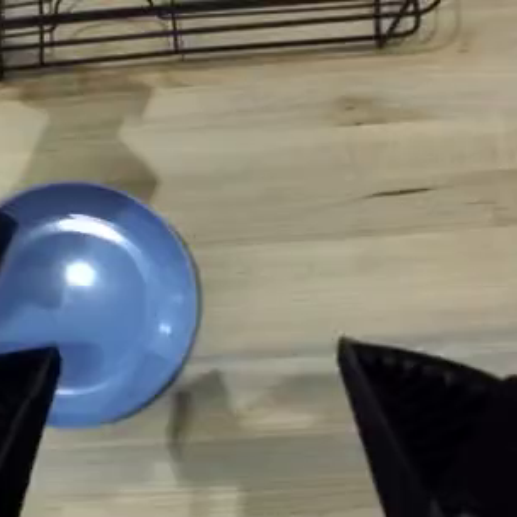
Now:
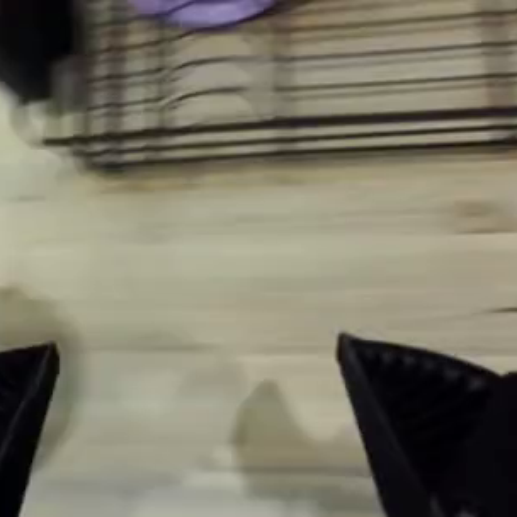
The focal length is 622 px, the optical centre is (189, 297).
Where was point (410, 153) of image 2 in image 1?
[292, 53]
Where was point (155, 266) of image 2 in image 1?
[52, 170]
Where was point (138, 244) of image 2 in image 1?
[33, 149]
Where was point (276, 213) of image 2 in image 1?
[169, 114]
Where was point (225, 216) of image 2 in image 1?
[119, 119]
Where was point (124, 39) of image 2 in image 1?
out of view
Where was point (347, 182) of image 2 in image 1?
[235, 82]
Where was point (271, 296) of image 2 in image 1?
[168, 194]
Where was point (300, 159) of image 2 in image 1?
[189, 61]
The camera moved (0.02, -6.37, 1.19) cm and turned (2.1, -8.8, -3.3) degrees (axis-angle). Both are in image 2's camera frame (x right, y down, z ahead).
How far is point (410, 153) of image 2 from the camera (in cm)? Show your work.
In image 1: (292, 53)
Lens distortion: small
Without the rotation = (292, 53) rotated by (-2.1, 8.8, 3.3) degrees = (405, 79)
Shift in y = 79 - 153 = -74 px
Pixels from centre = 79 - 297 = -218 px
Depth = (focal length * move down - pixels from centre * move ahead) / shift = (622 * (-6.37) - (-218) * 1.19) / (-74) = (-3962.14 - (-259.42)) / (-74) = -3702.72 / (-74) = 50.0 cm
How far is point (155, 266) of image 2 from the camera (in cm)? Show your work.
In image 1: (52, 170)
Lens distortion: small
Without the rotation = (52, 170) rotated by (-2.1, 8.8, 3.3) degrees = (157, 191)
Shift in y = 191 - 266 = -75 px
Pixels from centre = 191 - 297 = -106 px
Depth = (focal length * move down - pixels from centre * move ahead) / shift = (622 * (-6.37) - (-106) * 1.19) / (-75) = (-3962.14 - (-126.14)) / (-75) = -3836 / (-75) = 51.1 cm
